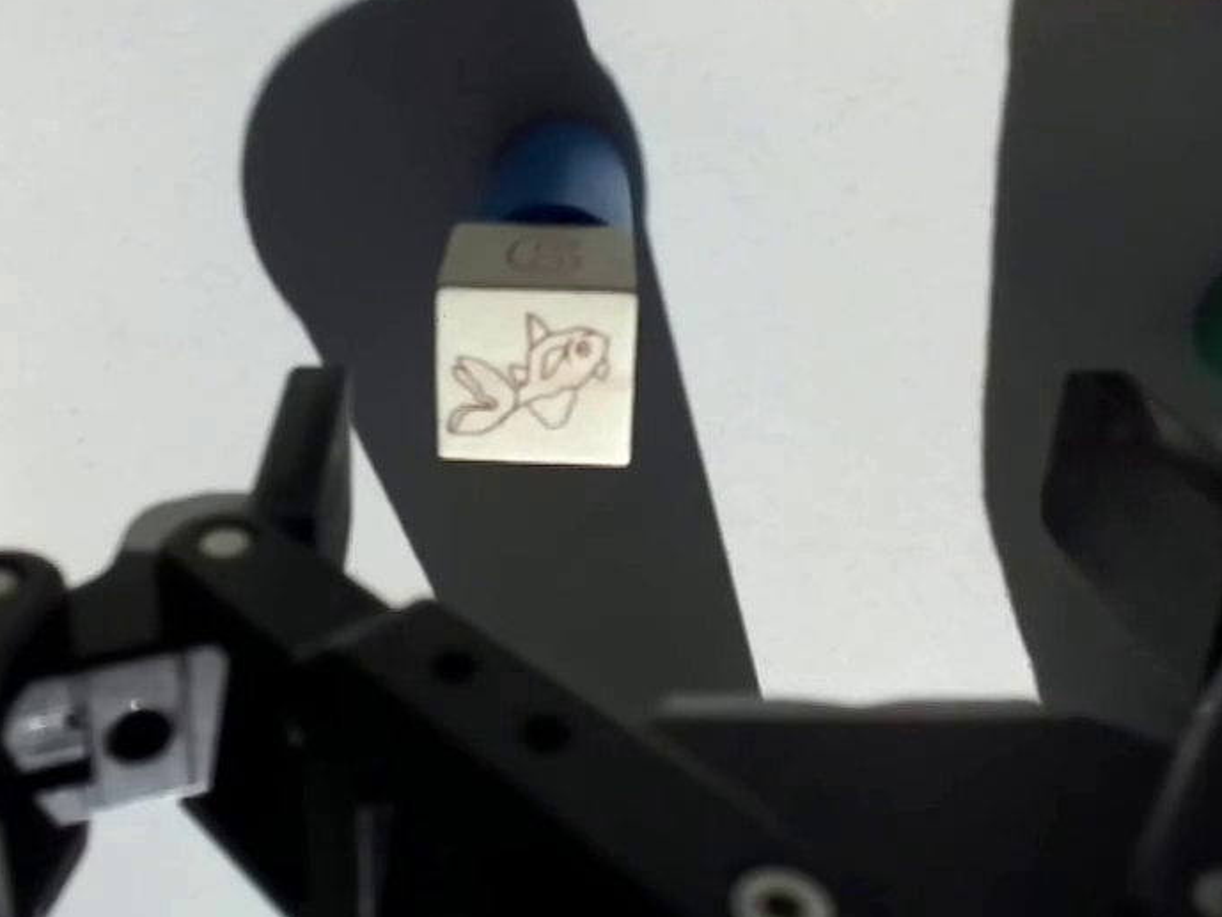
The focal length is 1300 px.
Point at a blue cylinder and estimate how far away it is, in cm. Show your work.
Location: (559, 174)
Endpoints: (492, 166), (628, 178)
Span in pixels = sqrt((628 - 492)**2 + (178 - 166)**2) = 137 px
Actual span ~ 2.7 cm
Distance from the camera = focal length * actual span / span in pixels = 1300 * 2.7 / 137 = 25.6 cm
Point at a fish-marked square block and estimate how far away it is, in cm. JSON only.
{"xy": [536, 375], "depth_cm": 19.9}
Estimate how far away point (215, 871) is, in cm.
37.2
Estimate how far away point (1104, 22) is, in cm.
25.8
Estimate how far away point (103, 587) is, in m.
0.117
